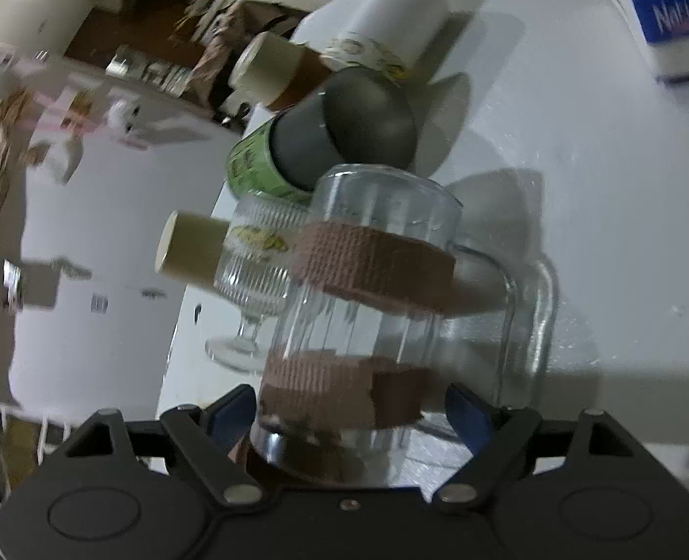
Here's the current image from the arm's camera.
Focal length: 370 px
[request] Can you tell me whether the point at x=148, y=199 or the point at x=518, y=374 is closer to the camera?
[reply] point at x=518, y=374
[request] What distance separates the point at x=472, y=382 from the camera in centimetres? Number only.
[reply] 15.2
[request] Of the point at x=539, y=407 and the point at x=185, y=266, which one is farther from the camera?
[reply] point at x=185, y=266
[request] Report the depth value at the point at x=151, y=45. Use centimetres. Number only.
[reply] 230.4
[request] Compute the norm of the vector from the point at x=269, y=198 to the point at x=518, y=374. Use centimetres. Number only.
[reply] 17.7
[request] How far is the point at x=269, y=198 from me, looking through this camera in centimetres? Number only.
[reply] 22.9
